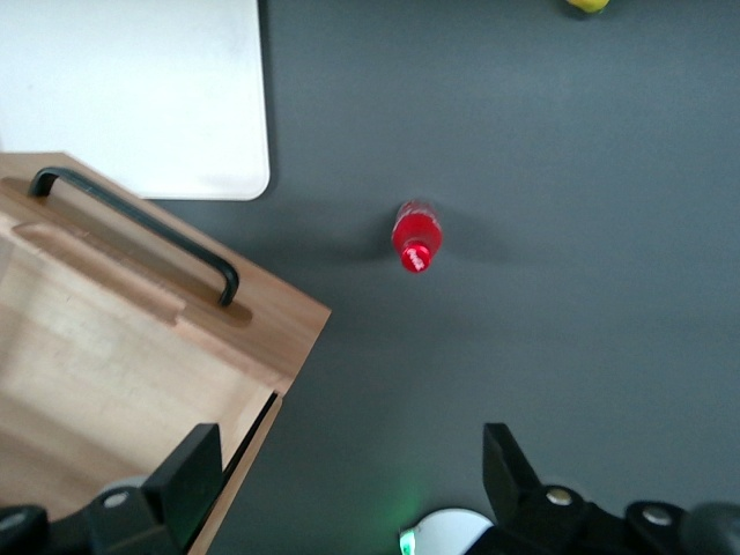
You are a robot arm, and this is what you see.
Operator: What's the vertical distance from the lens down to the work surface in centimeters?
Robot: It's 57.6 cm up.
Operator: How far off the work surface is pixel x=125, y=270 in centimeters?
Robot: Its height is 30.5 cm.
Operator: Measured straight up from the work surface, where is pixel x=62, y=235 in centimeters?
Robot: Its height is 30.7 cm.
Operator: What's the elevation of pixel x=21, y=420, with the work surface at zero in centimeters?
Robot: Its height is 23.4 cm.
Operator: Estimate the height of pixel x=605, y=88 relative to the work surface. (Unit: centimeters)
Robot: Its height is 0.0 cm.
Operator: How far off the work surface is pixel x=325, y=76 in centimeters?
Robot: It's 0.0 cm up.
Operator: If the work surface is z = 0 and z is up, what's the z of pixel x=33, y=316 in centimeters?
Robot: It's 23.0 cm up.
